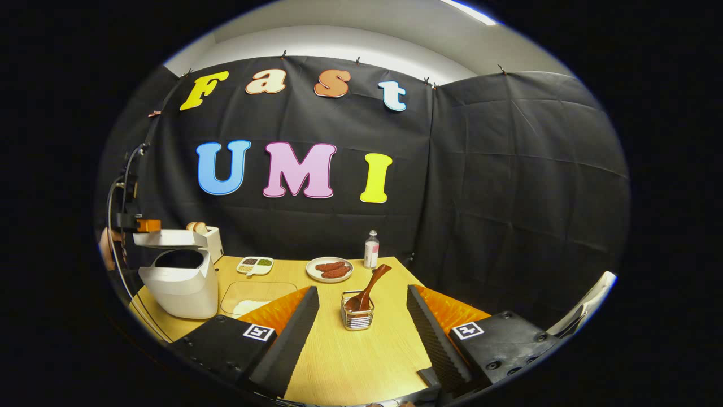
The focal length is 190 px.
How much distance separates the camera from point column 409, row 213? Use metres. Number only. 1.102
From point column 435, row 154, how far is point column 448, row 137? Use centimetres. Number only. 16.2
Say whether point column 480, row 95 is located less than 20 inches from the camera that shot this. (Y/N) N
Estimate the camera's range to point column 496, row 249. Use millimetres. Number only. 676
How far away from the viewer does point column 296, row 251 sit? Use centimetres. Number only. 91.1
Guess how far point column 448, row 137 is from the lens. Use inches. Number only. 37.6
